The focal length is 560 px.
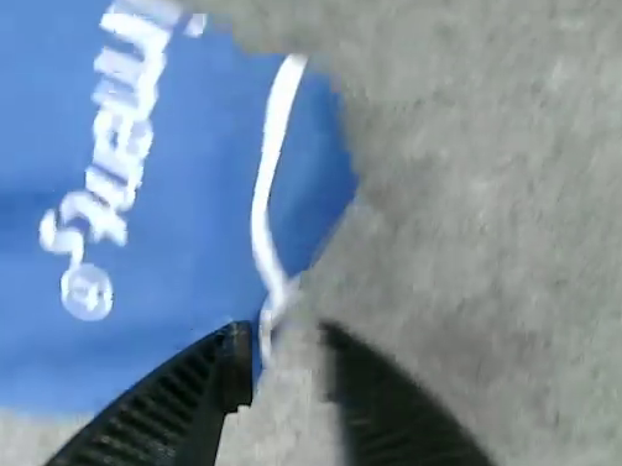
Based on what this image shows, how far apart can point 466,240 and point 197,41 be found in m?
0.12

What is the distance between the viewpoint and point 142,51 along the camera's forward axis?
175 millimetres

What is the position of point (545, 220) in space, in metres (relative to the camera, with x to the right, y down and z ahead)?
(0.084, -0.004, 0.209)

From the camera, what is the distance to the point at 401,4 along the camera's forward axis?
182 mm

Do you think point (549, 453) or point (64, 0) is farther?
point (549, 453)

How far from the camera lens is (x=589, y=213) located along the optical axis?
20.9 cm

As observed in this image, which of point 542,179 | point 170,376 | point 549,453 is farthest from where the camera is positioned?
point 549,453

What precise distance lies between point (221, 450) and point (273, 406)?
0.102 ft

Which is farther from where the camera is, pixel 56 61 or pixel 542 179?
pixel 542 179

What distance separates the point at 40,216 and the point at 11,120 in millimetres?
33

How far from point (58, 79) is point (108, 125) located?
23 mm

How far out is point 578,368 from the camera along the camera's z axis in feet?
0.76

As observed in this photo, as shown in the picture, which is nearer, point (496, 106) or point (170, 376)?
point (170, 376)

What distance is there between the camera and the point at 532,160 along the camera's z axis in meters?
0.20

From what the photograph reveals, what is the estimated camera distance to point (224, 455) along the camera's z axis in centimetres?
23.5

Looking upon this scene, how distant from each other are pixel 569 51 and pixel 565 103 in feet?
0.05

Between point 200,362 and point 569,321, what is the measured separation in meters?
0.16

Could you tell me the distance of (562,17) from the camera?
0.19 metres

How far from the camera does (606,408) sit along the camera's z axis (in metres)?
0.24

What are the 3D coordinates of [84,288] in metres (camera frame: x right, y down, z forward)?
(-0.079, 0.020, 0.194)

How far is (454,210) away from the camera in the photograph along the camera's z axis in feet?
0.67

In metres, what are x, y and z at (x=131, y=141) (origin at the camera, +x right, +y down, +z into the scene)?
(-0.057, -0.029, 0.178)

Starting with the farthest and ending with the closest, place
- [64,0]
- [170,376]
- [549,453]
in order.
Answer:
[549,453]
[64,0]
[170,376]
